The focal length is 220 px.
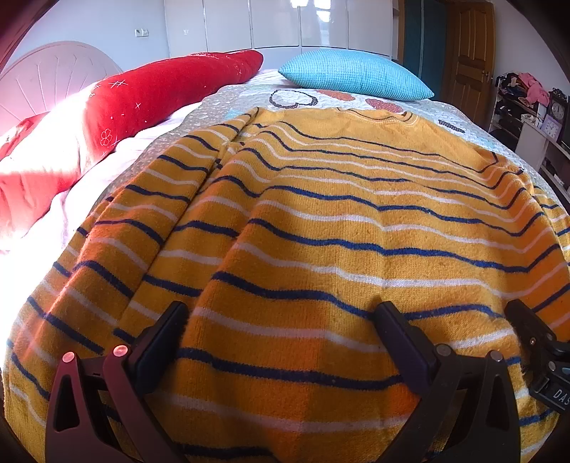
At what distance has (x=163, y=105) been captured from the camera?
0.397 m

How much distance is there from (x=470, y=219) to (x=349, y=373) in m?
0.157

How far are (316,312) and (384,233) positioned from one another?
0.072m

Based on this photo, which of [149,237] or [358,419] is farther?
[149,237]

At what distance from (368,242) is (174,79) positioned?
57.3 cm

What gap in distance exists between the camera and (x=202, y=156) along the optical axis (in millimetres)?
195

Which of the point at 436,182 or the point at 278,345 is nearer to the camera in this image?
the point at 278,345

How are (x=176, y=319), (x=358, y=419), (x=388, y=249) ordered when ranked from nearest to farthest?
(x=358, y=419)
(x=176, y=319)
(x=388, y=249)

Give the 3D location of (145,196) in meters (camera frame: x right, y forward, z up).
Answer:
(-0.108, 0.146, 0.034)

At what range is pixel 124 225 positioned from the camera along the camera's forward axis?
116mm

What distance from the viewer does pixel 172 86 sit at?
391 millimetres

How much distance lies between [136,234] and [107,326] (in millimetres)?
61

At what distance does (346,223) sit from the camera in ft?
0.438

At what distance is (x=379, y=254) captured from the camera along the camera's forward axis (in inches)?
4.64

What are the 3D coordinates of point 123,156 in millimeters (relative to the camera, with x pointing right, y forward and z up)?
(-280, 291, 146)

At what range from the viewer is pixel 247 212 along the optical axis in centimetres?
14.8

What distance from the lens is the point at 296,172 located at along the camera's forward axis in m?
0.176
